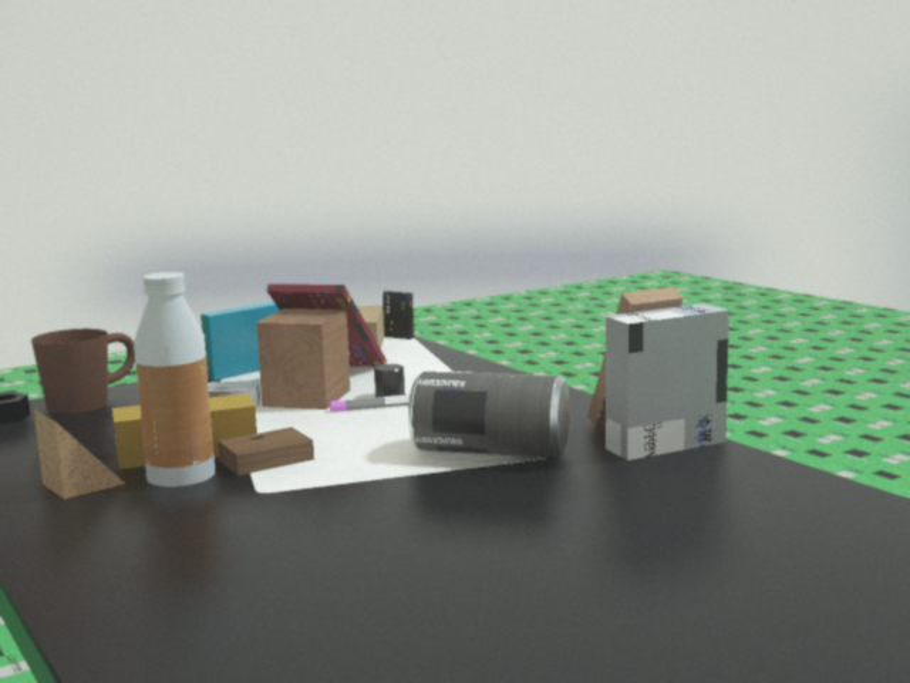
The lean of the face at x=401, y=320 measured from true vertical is 11 deg.
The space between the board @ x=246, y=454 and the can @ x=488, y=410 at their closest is 0.079 m.
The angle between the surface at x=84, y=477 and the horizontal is 90 deg.
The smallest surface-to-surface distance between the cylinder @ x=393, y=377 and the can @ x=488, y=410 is 0.125 m.
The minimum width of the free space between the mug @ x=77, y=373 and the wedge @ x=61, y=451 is 0.185 m.
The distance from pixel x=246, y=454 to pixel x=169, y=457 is 0.060 m.
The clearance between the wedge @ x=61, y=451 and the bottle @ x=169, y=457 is 0.017 m.
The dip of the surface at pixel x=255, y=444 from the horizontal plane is 2 deg.
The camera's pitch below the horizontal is 13 deg.
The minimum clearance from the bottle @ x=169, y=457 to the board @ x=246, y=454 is 0.010 m.
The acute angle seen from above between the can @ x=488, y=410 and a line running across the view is 15 deg.
